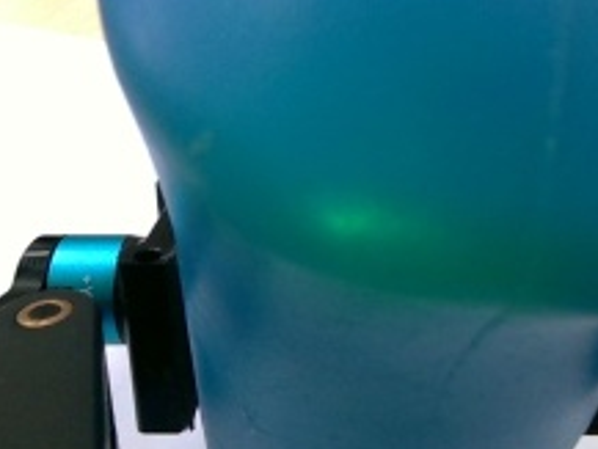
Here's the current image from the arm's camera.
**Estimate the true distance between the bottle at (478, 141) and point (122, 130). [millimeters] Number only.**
334

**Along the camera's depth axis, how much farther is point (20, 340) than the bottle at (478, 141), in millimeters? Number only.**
24

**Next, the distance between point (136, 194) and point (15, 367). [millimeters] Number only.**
261

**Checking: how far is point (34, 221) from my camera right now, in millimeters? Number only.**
299

